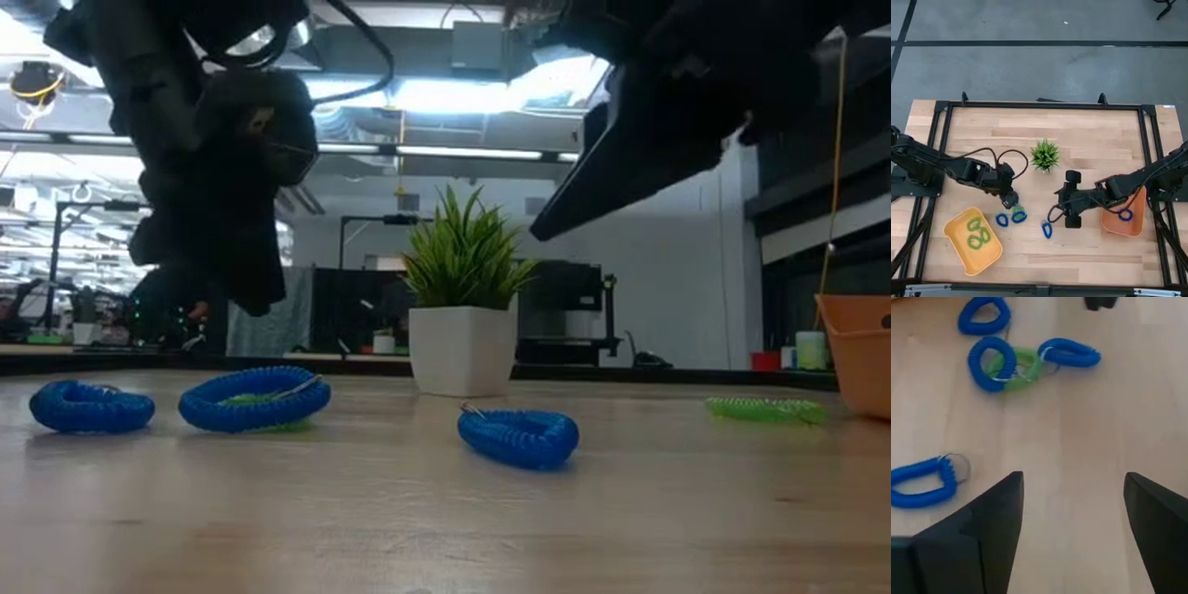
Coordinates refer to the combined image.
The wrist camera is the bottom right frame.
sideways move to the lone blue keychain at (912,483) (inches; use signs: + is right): -4
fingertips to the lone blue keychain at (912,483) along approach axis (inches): 3
